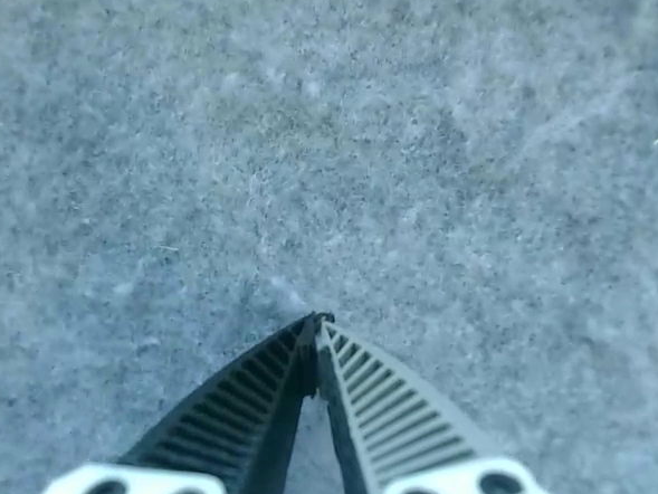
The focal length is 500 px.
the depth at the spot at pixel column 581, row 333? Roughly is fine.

about 5 in

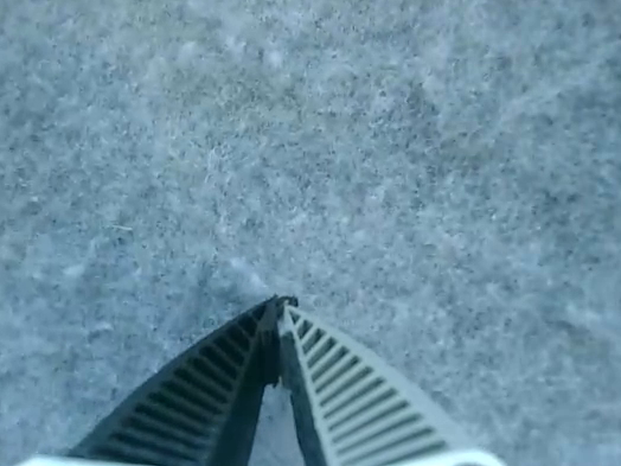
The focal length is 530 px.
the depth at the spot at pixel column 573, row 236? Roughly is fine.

about 5 in

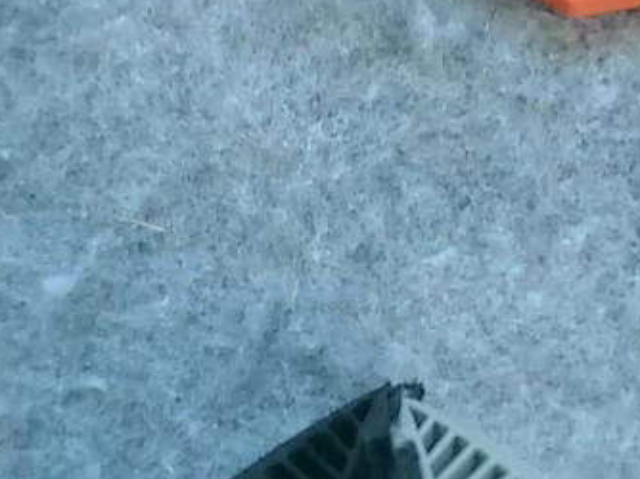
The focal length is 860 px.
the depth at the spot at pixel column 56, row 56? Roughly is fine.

about 6 in

